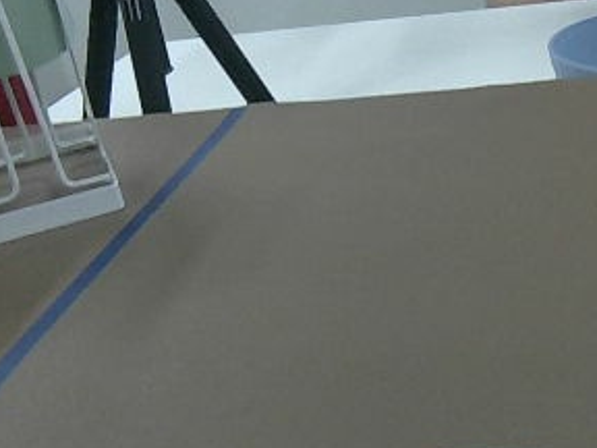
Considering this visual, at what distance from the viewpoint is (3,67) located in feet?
1.760

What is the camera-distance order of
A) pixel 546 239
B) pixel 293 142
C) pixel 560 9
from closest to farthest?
1. pixel 546 239
2. pixel 293 142
3. pixel 560 9

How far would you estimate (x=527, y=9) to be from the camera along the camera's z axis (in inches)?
47.49

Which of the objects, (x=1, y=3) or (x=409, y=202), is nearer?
(x=409, y=202)

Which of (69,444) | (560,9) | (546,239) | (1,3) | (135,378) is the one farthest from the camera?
(560,9)

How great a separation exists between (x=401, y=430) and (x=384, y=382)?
0.095 feet

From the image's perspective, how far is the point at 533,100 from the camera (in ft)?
1.896

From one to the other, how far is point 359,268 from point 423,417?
0.116 meters

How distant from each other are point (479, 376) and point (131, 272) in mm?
192

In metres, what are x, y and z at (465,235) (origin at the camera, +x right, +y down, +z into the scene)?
(0.074, 0.005, 0.426)

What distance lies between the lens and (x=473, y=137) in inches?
21.12

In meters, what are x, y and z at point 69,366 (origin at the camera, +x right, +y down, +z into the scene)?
(-0.088, 0.056, 0.387)

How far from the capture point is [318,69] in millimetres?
1116

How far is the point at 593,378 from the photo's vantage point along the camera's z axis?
310mm

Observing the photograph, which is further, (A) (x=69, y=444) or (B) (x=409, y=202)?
(B) (x=409, y=202)

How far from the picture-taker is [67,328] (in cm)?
41.7

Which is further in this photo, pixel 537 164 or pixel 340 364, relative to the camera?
pixel 537 164

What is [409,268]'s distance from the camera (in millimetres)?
407

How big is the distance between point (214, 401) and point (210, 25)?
0.569 metres

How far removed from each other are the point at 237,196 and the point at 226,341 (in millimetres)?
152

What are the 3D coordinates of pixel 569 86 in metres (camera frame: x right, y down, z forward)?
(0.168, -0.086, 0.591)

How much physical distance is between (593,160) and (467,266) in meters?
0.120

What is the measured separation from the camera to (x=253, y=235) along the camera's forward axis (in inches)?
18.47
